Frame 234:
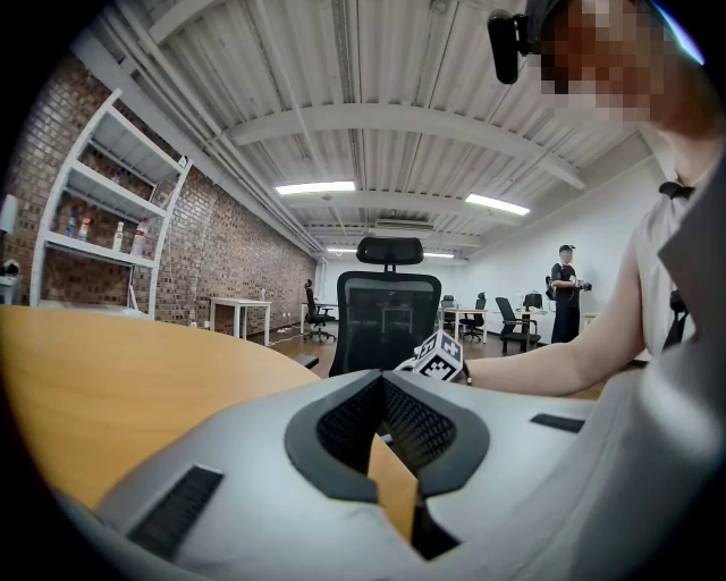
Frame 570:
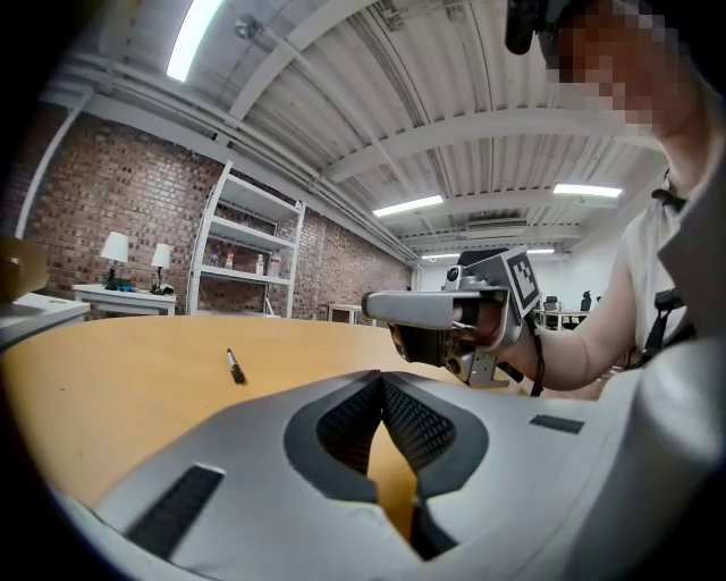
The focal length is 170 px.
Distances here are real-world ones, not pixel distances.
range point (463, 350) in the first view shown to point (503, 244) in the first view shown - 2.87 metres
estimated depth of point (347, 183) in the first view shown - 2.00 metres
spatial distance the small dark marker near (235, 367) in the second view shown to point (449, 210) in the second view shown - 3.68 metres
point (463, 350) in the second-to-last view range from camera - 2.68 metres
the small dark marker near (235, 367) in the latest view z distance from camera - 0.19 metres
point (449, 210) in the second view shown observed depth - 3.07 metres
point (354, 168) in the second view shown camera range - 2.07 metres
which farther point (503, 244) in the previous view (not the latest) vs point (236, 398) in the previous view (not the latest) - point (503, 244) in the previous view (not the latest)
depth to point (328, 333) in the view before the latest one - 3.41 metres
